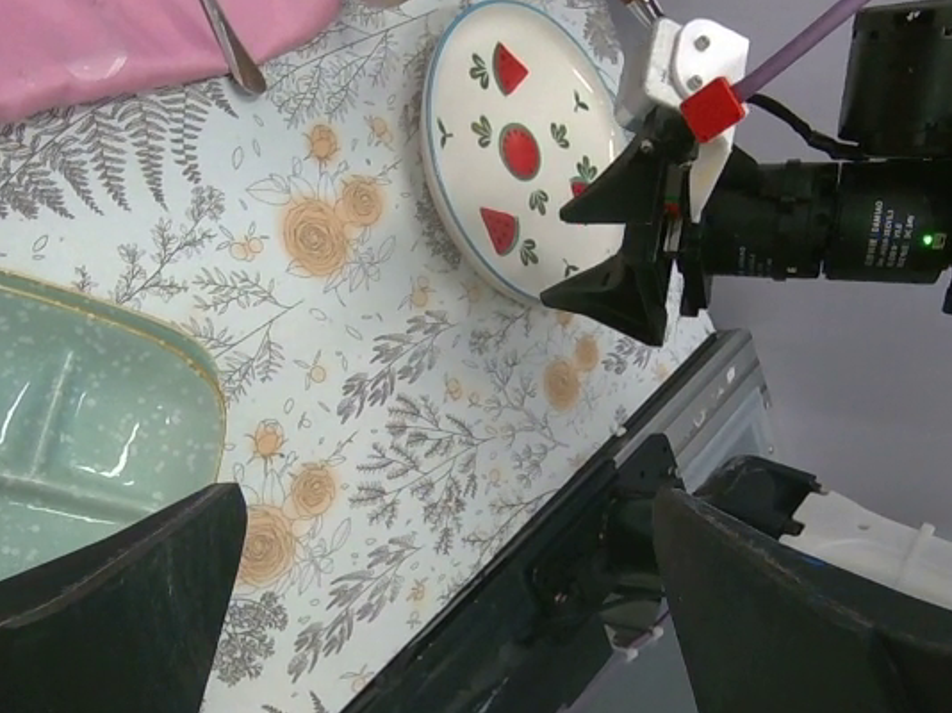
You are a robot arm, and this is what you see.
Suppose the image were accidentally flipped left-to-right. On which side of centre would the spoon @ (243, 70) then be, left or right?
(A) left (B) right
=> (B)
If this image is rotated 90 degrees clockwise, would the spoon @ (243, 70) end up above or below the gripper?
(A) above (B) below
=> (A)
